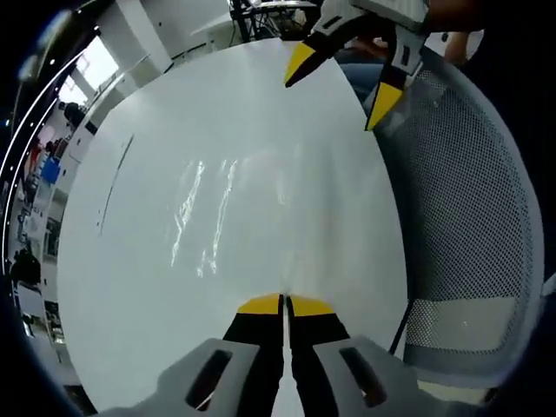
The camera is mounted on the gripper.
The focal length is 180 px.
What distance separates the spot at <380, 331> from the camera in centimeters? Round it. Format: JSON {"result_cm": 16}
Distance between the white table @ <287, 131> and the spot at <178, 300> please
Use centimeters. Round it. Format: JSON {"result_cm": 30}
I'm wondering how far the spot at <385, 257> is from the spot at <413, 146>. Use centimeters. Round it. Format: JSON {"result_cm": 15}
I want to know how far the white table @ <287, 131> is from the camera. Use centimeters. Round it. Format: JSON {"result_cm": 27}
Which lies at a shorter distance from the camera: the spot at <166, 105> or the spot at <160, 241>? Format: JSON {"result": "spot at <160, 241>"}
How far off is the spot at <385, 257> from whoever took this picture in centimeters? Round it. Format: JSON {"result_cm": 19}
